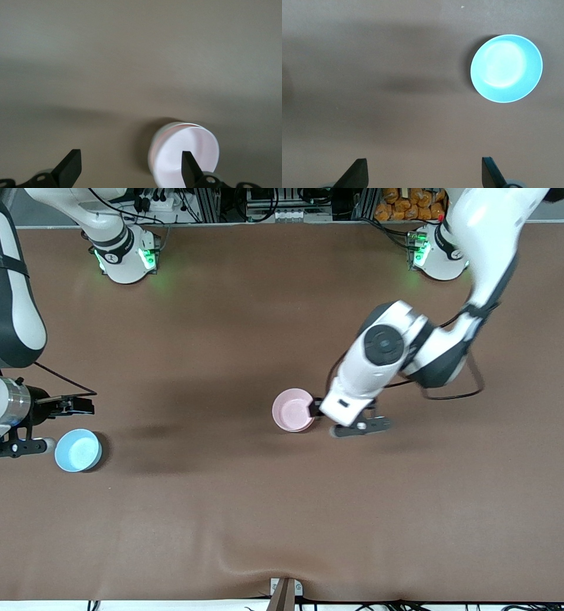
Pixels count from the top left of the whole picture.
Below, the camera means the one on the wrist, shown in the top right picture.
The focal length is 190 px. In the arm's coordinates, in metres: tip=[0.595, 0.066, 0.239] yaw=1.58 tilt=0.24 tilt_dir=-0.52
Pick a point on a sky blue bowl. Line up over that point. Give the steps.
Sky blue bowl: at (506, 68)
Where the gripper would land: (445, 82)
Gap right in the picture: about 0.116 m
Gap up in the picture: about 0.030 m
Picture right, in the arm's axes = (cos(yaw), sin(yaw)) = (cos(1.58), sin(1.58)) = (-0.009, 1.000)
Picture up, in the arm's axes = (-sin(yaw), cos(yaw)) = (-1.000, -0.009)
Move = gap right * picture right + gap up * picture up = 0.116 * (-0.009, 1.000) + 0.030 * (-1.000, -0.009) = (-0.031, 0.116) m
Goal = tip + move = (0.595, 0.066) + (-0.031, 0.116) = (0.564, 0.182) m
Length of the move = sqrt((-0.031)^2 + 0.116^2) = 0.120 m
Lined up before the move (within 0.02 m)? 0.120 >= 0.02, so no
